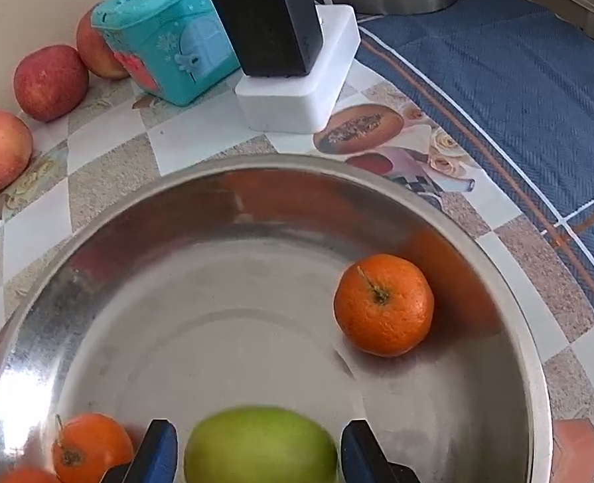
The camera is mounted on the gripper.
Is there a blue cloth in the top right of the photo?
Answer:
Yes
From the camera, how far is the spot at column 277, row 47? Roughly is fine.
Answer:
roughly 0.20 m
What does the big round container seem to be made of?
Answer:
Shiny metal
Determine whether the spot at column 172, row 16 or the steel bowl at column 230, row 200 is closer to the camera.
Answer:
the steel bowl at column 230, row 200
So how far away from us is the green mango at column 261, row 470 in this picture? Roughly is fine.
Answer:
roughly 0.10 m
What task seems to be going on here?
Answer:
Picking up or placing fruit
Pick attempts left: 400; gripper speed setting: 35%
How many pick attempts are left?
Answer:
400 attempts
